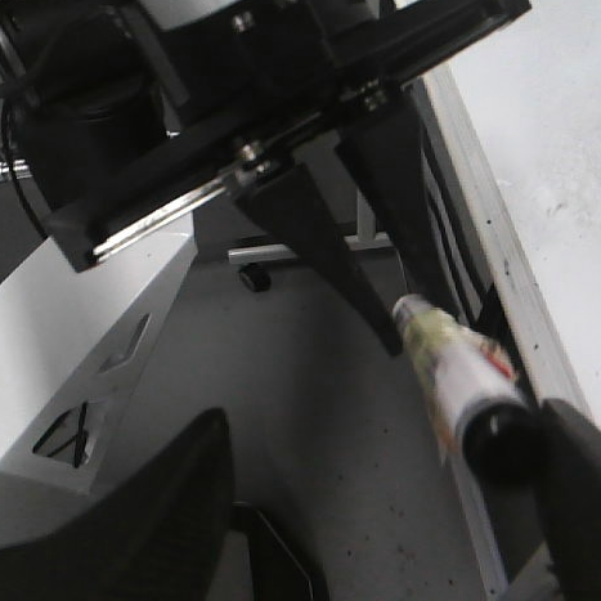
Operator: How should I move, left or right, to get my gripper in line with the marker at pixel (472, 395)?
Robot: Right
